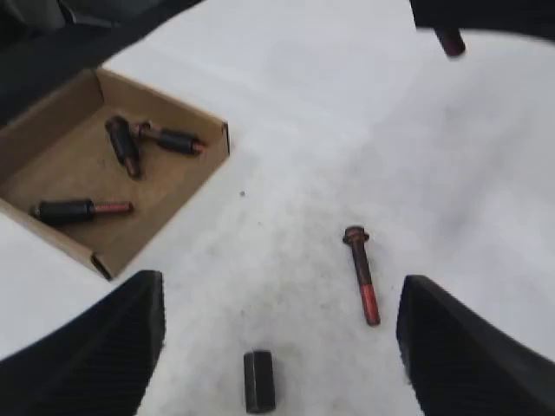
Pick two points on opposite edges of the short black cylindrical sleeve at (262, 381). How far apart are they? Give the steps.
True size ≈ 1.8 cm
Edge pixels: (245, 382), (274, 381)
Apparent size = √((274 - 245)² + (382 - 381)²) = 29 px
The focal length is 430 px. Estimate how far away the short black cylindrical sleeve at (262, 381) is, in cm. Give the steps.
Depth = focal length × true size / apparent size = 430 × 1.8 / 29 = 26.7 cm
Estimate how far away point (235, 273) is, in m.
0.312
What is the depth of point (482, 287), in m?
0.304
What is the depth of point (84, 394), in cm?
7.4
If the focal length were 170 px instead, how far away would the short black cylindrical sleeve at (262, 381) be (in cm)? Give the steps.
Depth = focal length × true size / apparent size = 170 × 1.8 / 29 = 10.6 cm
